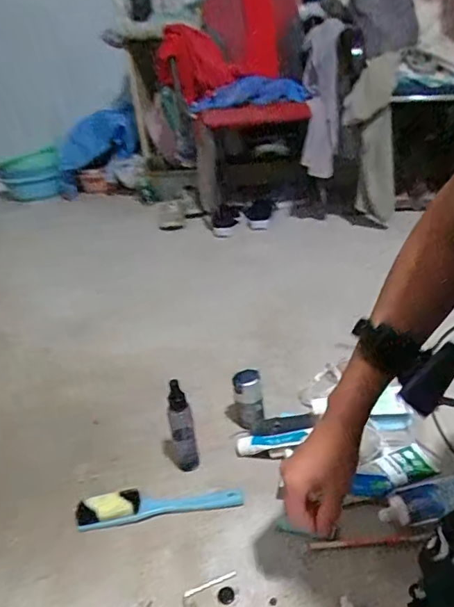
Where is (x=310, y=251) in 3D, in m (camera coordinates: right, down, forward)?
(0.306, -0.188, 1.766)

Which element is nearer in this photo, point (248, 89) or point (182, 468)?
point (182, 468)

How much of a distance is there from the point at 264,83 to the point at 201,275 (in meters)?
0.922

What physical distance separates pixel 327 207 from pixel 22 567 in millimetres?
1477

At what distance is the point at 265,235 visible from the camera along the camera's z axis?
1.846 metres

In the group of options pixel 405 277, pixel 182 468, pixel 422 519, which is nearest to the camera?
pixel 405 277

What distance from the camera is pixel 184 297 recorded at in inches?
59.79

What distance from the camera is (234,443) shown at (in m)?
0.776

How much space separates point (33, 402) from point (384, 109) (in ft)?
4.437

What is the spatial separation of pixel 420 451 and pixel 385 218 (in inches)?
48.26

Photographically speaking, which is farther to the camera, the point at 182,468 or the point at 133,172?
the point at 133,172

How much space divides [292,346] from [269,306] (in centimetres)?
56.0

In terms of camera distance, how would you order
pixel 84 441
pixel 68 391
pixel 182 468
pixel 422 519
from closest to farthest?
1. pixel 422 519
2. pixel 182 468
3. pixel 84 441
4. pixel 68 391

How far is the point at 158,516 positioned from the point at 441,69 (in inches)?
64.28

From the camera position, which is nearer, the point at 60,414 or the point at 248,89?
the point at 60,414

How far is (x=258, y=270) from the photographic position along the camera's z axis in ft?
5.430

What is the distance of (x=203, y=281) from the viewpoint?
5.150ft

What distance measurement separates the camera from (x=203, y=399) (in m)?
0.905

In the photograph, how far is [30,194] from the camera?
270.2 cm

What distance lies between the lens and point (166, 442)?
80.4 cm

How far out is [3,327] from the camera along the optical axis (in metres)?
1.447

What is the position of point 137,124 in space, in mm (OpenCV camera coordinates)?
(-450, -900, 2545)

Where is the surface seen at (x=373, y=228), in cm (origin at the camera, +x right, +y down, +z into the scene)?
(54.1, -27.6, 178.5)
